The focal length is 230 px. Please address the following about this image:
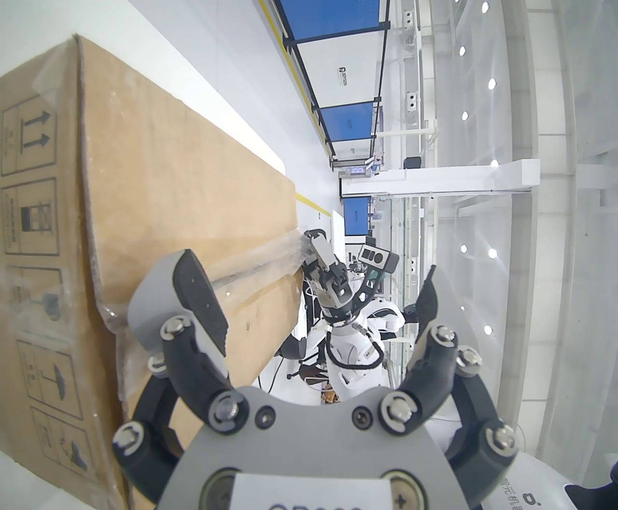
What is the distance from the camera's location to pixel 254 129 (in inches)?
76.13

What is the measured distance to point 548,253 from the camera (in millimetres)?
4348

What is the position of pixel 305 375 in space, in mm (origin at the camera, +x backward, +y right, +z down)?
(-3162, -115, 1655)

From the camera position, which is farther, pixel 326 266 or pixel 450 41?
pixel 450 41

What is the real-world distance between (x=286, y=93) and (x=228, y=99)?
1.359 meters

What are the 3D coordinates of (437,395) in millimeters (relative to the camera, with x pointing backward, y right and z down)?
(-62, 34, 39)

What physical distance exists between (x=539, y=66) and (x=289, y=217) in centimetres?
734.3

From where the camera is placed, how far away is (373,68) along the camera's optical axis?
2895 millimetres

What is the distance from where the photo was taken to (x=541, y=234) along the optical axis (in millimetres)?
4451

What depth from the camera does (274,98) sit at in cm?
229.3

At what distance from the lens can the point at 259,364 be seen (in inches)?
9.98

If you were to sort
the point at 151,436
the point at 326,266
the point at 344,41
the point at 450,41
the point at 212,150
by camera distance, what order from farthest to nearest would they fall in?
the point at 450,41, the point at 344,41, the point at 326,266, the point at 212,150, the point at 151,436

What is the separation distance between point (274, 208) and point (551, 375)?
6483 millimetres

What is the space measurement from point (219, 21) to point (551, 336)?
21.906 feet

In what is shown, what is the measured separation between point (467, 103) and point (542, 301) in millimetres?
5358

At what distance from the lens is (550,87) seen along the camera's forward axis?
429.1 cm

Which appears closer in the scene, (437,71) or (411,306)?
(411,306)

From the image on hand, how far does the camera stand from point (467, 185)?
6393 mm

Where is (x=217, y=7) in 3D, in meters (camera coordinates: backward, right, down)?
(-1.333, -0.612, -1.566)

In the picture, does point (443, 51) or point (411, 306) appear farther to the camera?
point (443, 51)

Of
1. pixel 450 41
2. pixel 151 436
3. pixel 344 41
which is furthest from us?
pixel 450 41

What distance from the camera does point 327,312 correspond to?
38.2cm
